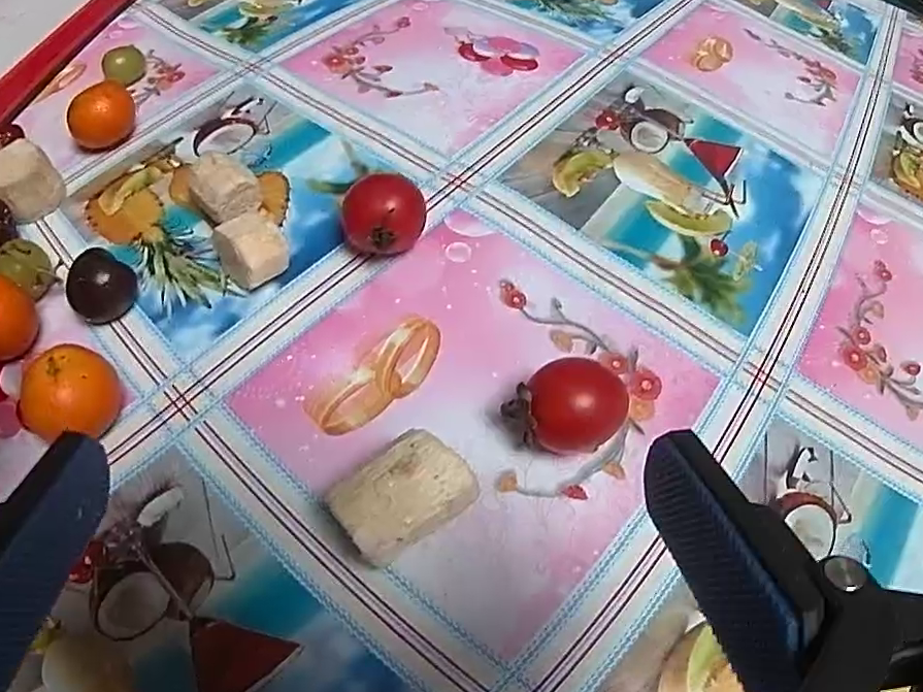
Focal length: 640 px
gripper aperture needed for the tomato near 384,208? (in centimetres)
3.0 centimetres
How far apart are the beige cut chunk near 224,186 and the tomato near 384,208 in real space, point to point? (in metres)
0.066 metres
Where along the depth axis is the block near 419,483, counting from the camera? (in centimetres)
15.3 centimetres
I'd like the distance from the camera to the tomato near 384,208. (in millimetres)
222 millimetres
